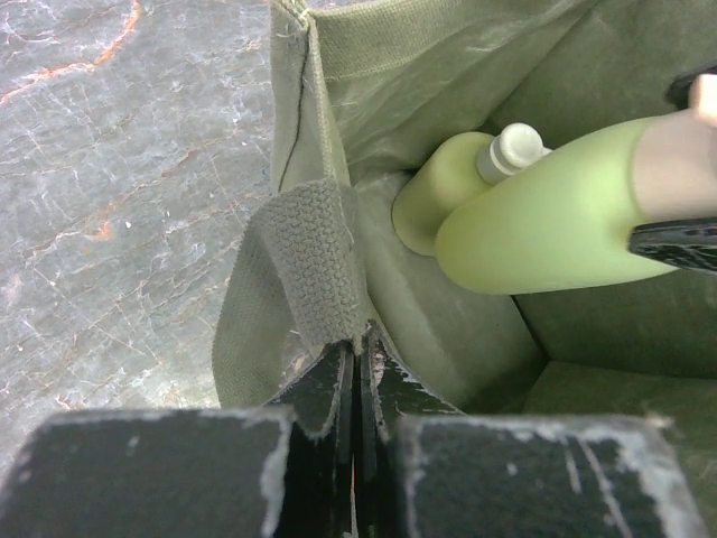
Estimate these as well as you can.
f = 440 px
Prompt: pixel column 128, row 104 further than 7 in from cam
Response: Yes.

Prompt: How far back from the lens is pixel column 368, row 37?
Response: About 5.5 in.

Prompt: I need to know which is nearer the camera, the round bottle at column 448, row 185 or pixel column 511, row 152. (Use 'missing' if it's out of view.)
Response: Pixel column 511, row 152.

